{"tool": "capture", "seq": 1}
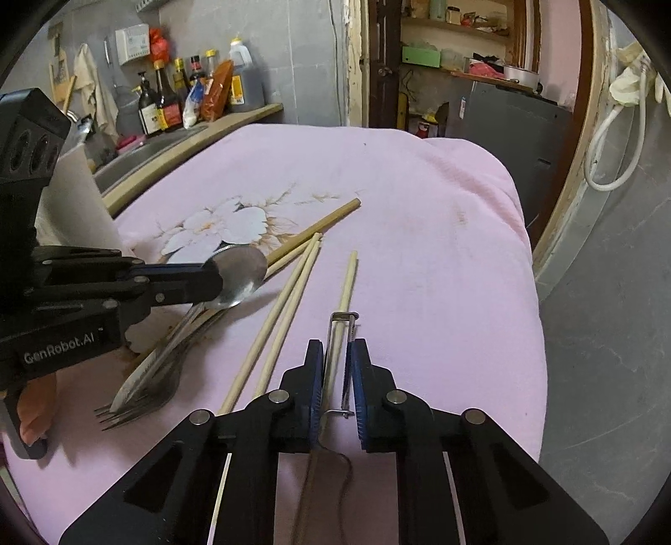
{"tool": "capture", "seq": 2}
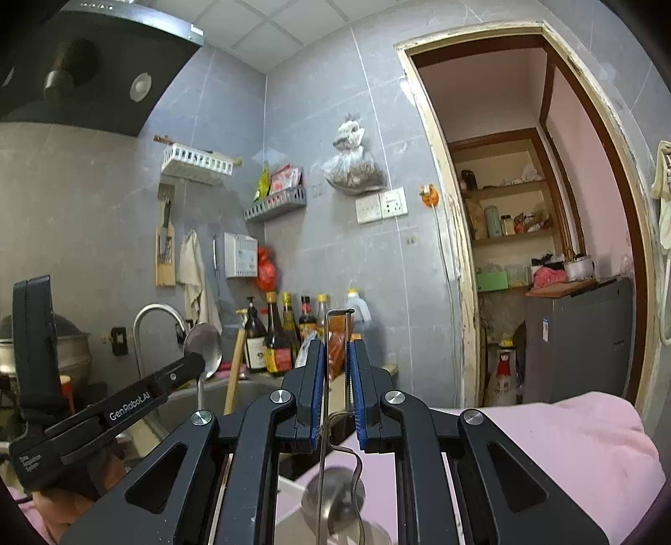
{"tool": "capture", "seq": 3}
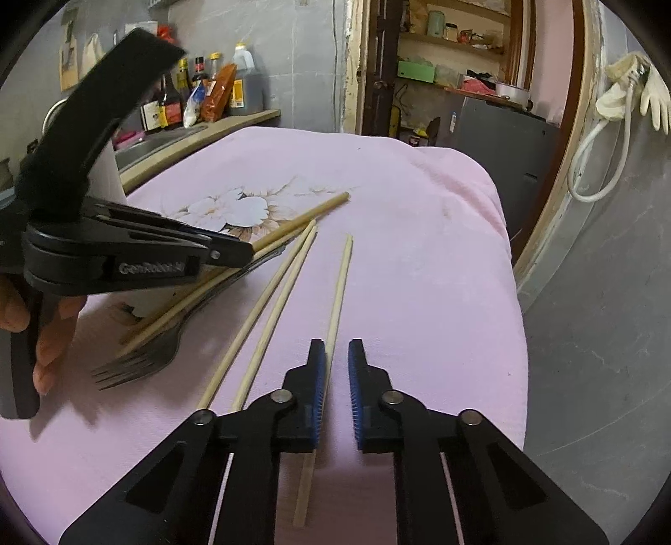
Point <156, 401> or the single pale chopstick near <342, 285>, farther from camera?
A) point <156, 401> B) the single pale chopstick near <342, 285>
B

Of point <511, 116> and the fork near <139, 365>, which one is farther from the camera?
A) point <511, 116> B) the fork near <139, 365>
A

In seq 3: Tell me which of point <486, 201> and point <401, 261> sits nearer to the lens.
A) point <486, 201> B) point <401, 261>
B

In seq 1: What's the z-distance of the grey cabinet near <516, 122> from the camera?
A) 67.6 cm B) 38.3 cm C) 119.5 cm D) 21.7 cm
A

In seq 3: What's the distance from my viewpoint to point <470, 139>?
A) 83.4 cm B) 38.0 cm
A

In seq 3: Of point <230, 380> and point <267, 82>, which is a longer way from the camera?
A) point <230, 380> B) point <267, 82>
B

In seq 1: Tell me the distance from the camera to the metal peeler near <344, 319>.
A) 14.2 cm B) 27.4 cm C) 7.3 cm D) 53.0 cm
A

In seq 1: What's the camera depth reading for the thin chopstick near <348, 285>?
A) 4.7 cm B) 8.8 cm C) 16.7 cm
C

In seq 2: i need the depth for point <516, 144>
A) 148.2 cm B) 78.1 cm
A

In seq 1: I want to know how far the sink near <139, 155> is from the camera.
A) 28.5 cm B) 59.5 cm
B

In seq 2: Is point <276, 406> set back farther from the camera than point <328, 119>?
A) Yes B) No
B

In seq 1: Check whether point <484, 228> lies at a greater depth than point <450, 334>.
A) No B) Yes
B

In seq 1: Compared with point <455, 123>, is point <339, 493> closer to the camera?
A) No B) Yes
B

